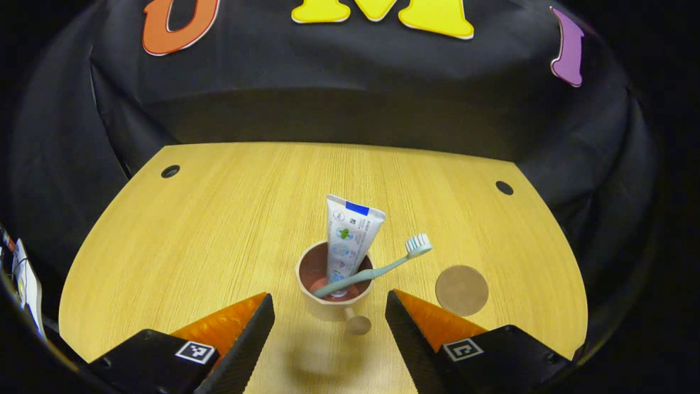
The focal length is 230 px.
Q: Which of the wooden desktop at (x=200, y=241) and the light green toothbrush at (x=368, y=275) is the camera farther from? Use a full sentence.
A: As for the wooden desktop at (x=200, y=241) and the light green toothbrush at (x=368, y=275), the farther away is the wooden desktop.
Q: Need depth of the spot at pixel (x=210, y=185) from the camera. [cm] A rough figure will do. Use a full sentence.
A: The camera sees the spot at pixel (x=210, y=185) at a depth of 40cm.
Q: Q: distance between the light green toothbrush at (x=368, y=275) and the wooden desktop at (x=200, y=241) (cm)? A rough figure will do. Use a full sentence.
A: The actual distance between the light green toothbrush at (x=368, y=275) and the wooden desktop at (x=200, y=241) is close to 28cm.
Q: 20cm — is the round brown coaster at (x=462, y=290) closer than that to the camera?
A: no
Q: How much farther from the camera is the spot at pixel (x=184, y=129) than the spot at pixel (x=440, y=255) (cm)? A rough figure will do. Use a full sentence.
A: The spot at pixel (x=184, y=129) is more remote from the camera than the spot at pixel (x=440, y=255) by 15cm.
